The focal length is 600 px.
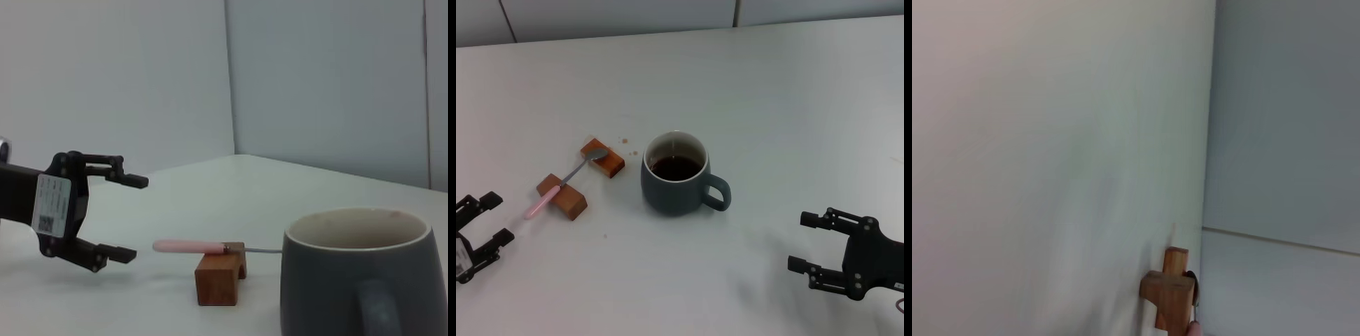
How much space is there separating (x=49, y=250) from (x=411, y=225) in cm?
29.8

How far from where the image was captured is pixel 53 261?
1.954 ft

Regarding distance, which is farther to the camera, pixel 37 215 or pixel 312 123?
pixel 312 123

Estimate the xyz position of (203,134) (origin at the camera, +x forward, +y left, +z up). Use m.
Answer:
(1.019, 0.035, 0.058)

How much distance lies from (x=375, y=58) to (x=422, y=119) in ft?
0.334

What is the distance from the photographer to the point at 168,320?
0.448 m

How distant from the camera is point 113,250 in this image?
1.700ft

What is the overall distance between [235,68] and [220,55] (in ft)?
0.106

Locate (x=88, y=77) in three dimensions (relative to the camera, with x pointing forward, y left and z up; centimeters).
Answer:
(89.3, 20.2, 13.5)

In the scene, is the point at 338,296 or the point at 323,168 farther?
the point at 323,168

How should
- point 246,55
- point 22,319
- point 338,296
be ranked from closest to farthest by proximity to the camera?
point 338,296, point 22,319, point 246,55

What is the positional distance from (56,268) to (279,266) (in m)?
0.212

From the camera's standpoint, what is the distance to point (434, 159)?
0.746 m

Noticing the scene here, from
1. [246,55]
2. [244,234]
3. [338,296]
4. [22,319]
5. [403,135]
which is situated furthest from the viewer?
[246,55]

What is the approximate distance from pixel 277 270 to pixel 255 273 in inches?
0.72

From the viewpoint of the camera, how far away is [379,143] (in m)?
0.810

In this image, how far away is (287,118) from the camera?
0.944m

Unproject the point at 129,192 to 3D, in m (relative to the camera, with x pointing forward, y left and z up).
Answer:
(0.861, 0.136, -0.034)

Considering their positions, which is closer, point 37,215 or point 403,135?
point 37,215

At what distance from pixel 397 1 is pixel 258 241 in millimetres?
354

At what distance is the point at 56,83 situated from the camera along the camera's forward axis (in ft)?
2.848

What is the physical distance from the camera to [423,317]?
31.4cm

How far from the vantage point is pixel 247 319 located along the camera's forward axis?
17.29 inches
